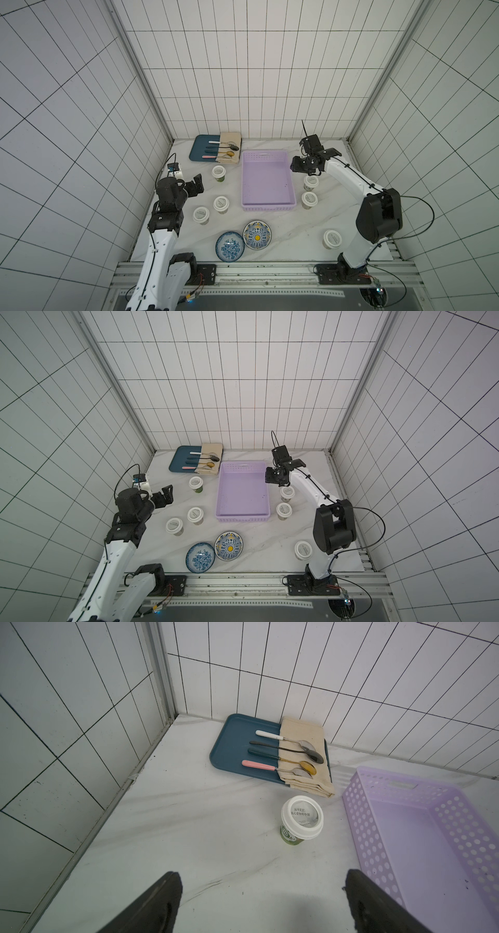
In the gripper's forward direction, the gap from the tips to the green-bodied cup at [302, 817] measures 0.179 metres.
Horizontally, the green-bodied cup at [302, 817] is offset from the gripper to the right.
